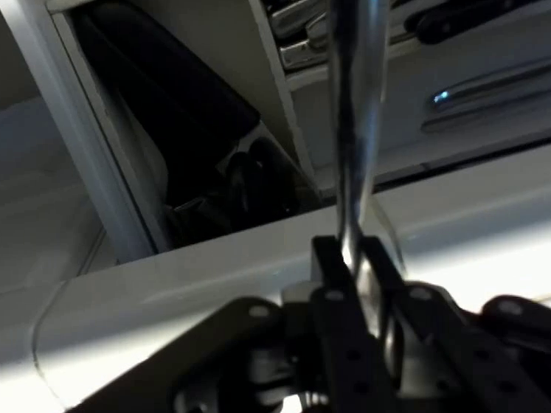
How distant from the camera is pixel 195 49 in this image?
12.95 inches

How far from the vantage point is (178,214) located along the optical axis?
1.195ft

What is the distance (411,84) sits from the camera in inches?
14.14

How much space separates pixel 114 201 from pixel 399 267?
184 millimetres

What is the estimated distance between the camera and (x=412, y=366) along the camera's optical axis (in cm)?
11.9

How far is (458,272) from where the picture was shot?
0.711 feet

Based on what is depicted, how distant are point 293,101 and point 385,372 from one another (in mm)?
265

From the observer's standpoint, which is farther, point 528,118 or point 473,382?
point 528,118

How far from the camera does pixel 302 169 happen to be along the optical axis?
0.357 meters

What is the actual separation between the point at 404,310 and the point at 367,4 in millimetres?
72

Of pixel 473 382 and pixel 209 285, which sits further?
pixel 209 285

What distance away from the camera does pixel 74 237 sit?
344 millimetres

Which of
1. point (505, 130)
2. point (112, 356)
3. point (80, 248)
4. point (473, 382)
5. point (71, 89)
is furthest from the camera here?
point (505, 130)

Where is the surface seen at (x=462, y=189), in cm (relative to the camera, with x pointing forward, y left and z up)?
(23.5, -8.0, 0.7)

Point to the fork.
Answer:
(355, 85)

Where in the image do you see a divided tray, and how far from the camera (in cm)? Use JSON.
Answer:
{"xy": [260, 20], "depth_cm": 31.1}

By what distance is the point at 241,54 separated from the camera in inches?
13.05

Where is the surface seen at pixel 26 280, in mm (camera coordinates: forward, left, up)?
(300, 141, -42)

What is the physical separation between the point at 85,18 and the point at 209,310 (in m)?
0.191
